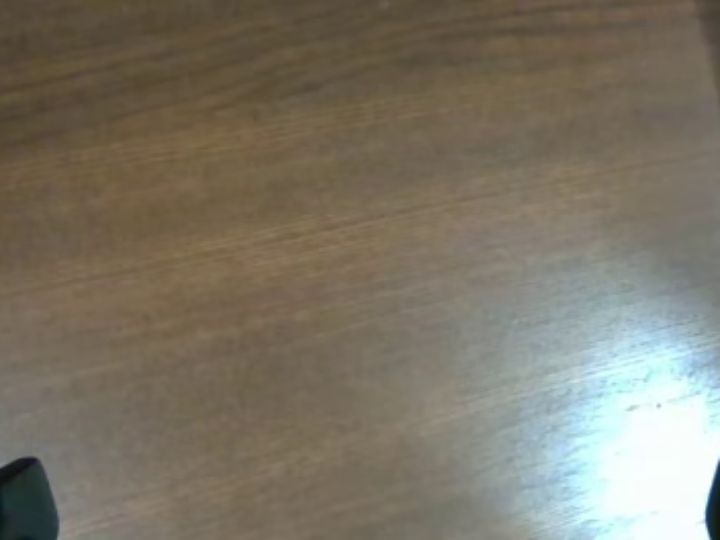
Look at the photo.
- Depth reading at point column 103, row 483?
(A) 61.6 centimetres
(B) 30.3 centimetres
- B
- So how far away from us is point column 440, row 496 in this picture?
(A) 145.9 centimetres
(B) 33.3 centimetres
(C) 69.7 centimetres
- B
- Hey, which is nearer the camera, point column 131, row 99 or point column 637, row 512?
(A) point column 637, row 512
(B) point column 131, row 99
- B
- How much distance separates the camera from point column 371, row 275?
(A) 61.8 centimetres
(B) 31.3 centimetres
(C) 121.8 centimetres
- B
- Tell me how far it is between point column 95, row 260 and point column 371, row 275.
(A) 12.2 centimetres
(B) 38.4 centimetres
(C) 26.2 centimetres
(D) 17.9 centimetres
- A
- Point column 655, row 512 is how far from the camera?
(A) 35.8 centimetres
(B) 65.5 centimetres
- A
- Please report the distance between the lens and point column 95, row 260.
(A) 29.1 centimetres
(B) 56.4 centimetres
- A
